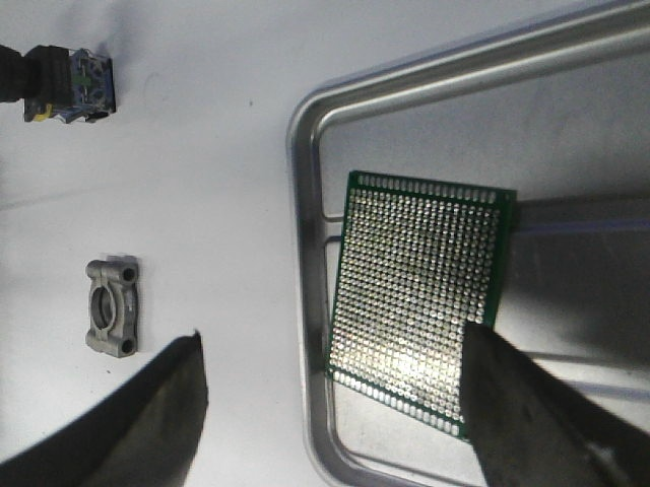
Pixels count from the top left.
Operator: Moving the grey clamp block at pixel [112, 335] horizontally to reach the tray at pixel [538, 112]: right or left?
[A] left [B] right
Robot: B
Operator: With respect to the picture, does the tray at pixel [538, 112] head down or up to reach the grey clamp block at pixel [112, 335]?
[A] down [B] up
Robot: A
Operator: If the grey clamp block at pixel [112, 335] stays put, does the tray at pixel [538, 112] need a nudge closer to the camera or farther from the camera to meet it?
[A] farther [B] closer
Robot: A
